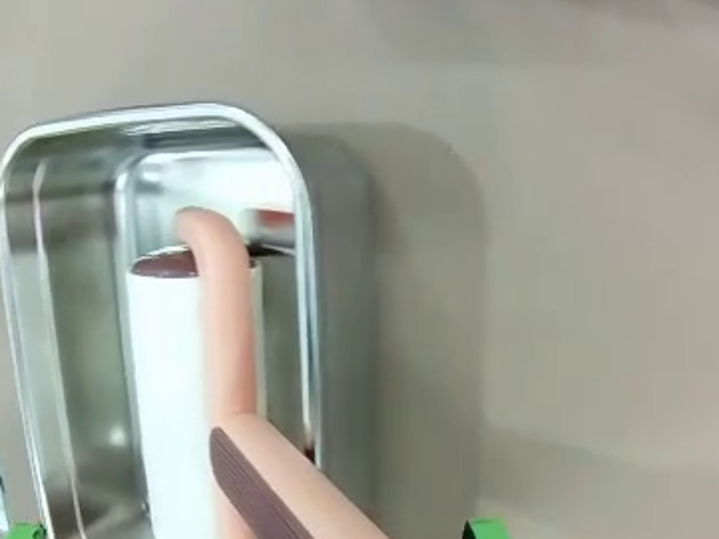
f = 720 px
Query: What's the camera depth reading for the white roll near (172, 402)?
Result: 0.221 meters, roughly.
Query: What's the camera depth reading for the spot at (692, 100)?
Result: 0.180 meters, roughly.
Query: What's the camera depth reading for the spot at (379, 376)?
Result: 0.237 meters, roughly.
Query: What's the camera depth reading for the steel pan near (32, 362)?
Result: 0.244 meters, roughly.
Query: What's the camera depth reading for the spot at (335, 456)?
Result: 0.196 meters, roughly.
